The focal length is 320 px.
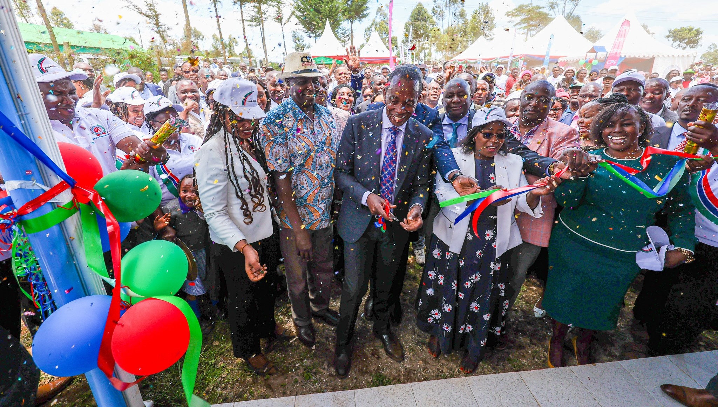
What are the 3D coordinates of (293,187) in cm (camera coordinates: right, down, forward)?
(-51, -12, 248)

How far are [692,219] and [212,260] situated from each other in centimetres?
362

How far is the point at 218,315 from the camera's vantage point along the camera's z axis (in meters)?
3.26

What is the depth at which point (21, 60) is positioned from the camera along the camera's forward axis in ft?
3.14

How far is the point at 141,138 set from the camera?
316 centimetres

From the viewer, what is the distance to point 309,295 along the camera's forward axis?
332cm

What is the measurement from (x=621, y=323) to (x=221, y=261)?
13.1 feet

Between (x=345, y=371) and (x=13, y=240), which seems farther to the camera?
(x=345, y=371)

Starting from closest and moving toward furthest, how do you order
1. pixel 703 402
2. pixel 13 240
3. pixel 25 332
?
pixel 13 240 < pixel 703 402 < pixel 25 332

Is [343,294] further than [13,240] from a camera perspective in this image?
Yes

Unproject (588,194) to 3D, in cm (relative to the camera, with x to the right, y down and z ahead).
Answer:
(172, -7, 239)

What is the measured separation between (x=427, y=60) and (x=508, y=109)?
45.2 meters

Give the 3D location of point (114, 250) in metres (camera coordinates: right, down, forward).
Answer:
(-0.84, 0.16, 1.09)

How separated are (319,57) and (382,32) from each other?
4096 cm

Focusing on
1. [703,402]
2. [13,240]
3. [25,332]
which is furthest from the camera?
[25,332]

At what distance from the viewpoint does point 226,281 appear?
2.35m

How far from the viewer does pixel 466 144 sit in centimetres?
250

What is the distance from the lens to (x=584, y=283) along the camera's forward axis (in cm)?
254

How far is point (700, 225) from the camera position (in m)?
2.54

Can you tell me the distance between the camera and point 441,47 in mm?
37344

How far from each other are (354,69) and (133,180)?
15.7ft

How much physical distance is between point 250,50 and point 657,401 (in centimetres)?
3013

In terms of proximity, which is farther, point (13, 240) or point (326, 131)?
point (326, 131)
